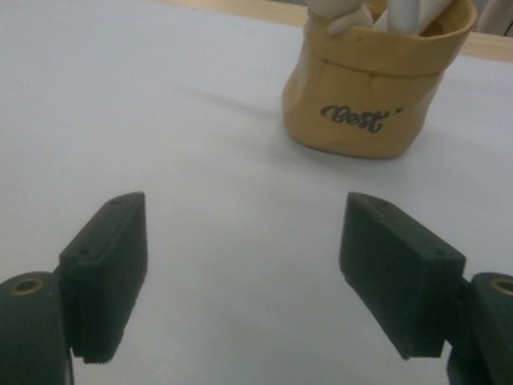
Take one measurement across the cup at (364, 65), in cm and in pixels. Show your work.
Physical span ≈ 7.0 cm
Opposite edges: (303, 45), (436, 89)
Apparent span = sqrt((436 - 303)^2 + (89 - 45)^2) = 140 px
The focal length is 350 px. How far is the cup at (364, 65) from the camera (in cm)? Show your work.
Depth = focal length * physical span / apparent span = 350 * 7.0 / 140 = 17.5 cm
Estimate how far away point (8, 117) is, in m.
0.256
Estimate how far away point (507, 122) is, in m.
0.228
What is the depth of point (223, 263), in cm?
17.1
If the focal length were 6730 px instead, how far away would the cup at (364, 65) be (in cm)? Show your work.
Depth = focal length * physical span / apparent span = 6730 * 7.0 / 140 = 336.5 cm
